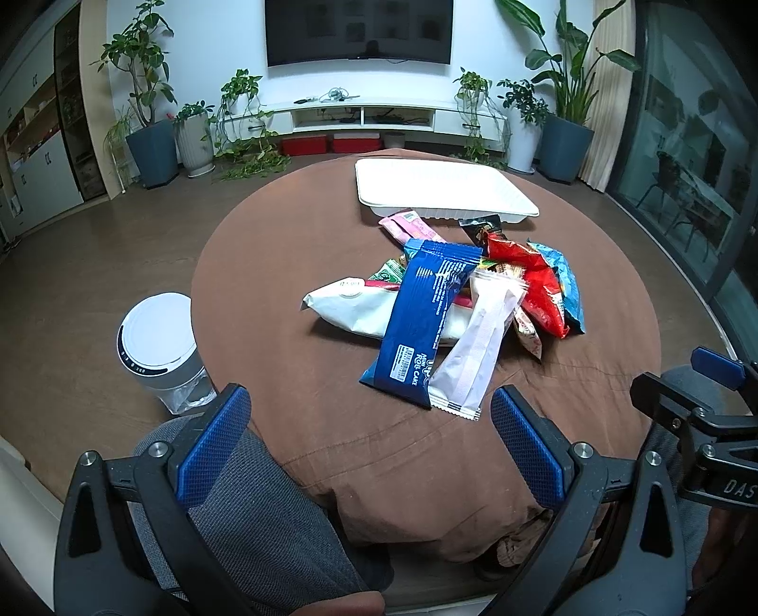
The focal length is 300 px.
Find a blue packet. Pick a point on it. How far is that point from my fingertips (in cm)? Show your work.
Where the fingertips would meet: pixel (368, 382), depth ≈ 13.1 cm
Blue packet: pixel (438, 270), depth ≈ 21.5 cm
Forward = object depth − fingertip depth = 21.5 − 13.1 = 8.4 cm
Right of the fingertips ≈ 5.2 cm
Down from the fingertips ≈ -6.0 cm
Straight-line distance = √(forward² + right² + down²) = √(8.4² + 5.2² + (-6.0)²) = 11.6 cm
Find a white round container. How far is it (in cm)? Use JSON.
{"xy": [156, 347], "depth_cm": 46.4}
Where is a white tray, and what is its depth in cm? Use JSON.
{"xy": [440, 189], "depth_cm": 47.8}
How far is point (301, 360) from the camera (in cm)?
25.1
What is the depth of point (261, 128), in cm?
168.7
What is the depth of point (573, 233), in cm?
42.5
